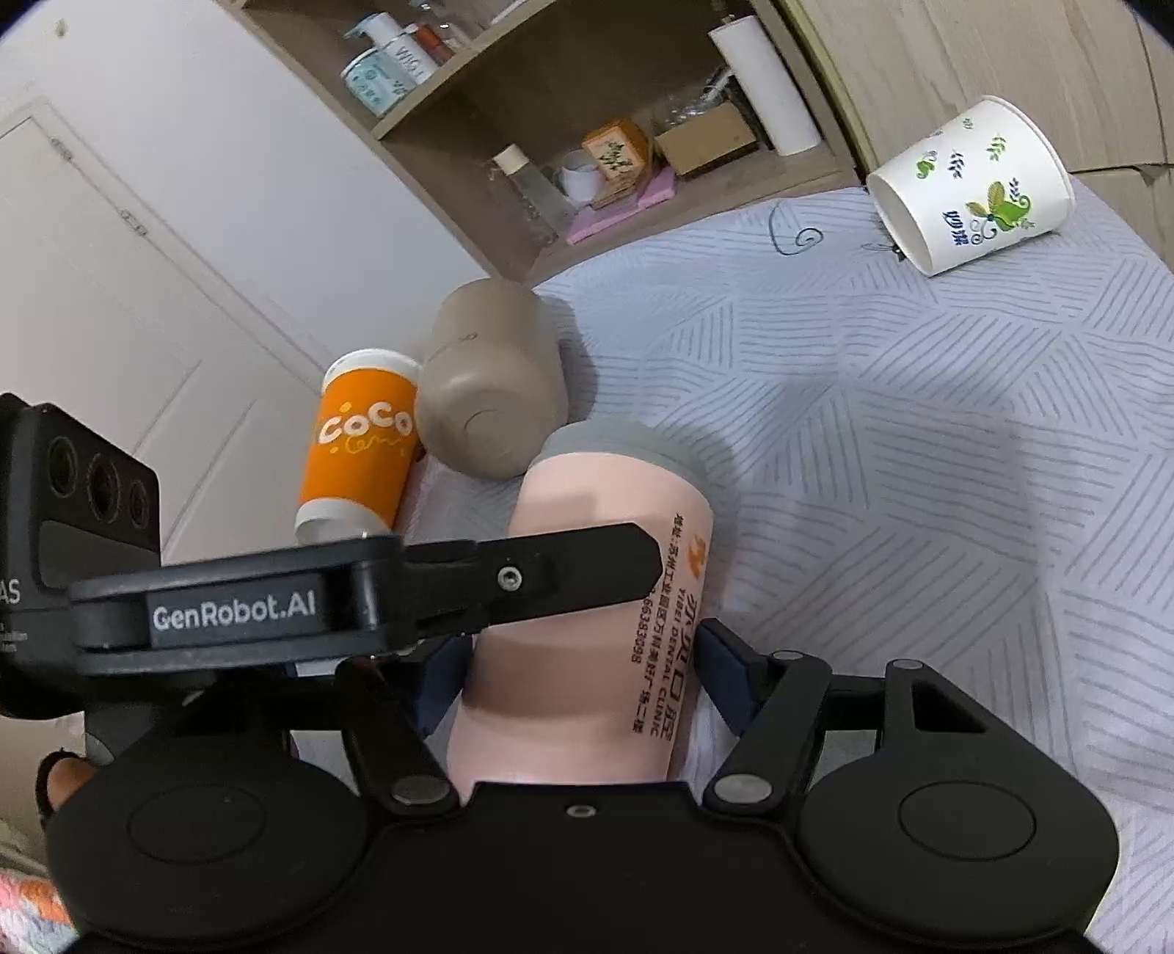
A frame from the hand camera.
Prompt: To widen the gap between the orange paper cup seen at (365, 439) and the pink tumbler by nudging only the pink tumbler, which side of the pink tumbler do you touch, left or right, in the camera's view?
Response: Left

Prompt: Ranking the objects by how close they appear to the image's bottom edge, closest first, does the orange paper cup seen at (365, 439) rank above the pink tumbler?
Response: No

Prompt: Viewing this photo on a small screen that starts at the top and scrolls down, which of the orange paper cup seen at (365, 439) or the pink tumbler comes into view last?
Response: The pink tumbler

